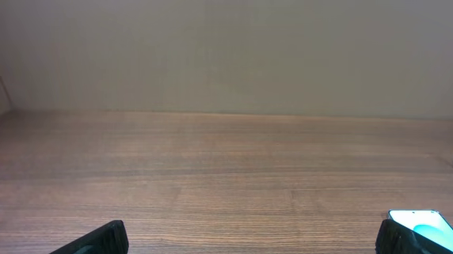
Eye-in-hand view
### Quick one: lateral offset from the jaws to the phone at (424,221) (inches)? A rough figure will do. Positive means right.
9

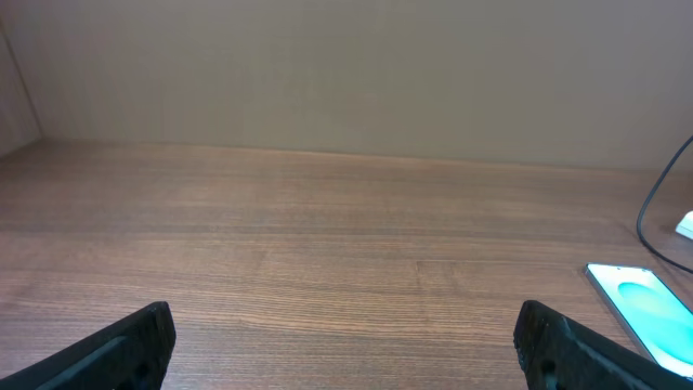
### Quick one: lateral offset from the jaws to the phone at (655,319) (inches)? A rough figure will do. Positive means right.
11

